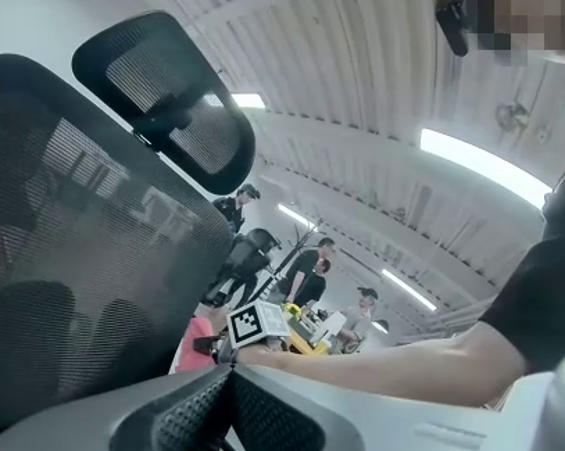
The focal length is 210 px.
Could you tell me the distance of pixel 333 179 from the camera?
3.891 metres

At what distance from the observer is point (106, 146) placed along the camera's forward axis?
0.216 meters

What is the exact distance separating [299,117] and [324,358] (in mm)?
3313

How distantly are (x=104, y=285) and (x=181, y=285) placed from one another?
152 mm

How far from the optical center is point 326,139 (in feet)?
9.074

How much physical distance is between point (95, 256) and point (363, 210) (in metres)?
3.917

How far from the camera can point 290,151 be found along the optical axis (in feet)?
13.233

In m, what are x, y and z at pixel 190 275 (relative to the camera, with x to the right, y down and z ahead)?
(-0.179, 0.096, 0.378)

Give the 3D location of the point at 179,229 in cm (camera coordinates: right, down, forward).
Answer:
(-18.1, 0.3, 34.5)

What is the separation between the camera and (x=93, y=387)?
0.580 feet

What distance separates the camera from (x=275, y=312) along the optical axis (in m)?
0.345

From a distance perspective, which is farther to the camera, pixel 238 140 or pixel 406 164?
pixel 406 164

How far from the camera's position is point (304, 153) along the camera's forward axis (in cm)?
377.7

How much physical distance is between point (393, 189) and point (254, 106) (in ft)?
6.982

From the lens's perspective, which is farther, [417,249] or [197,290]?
[417,249]

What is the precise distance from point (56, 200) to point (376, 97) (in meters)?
2.571

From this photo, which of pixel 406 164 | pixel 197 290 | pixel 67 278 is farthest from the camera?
pixel 406 164

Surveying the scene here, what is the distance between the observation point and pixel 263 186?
5159mm

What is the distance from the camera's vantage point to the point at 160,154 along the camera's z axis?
0.335 m

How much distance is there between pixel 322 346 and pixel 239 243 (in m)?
1.090

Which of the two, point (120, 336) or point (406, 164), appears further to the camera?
point (406, 164)

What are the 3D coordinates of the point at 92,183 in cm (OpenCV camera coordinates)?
(-23.7, -6.7, 20.3)

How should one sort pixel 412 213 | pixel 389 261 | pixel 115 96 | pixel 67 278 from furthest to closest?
pixel 389 261 > pixel 412 213 > pixel 115 96 > pixel 67 278
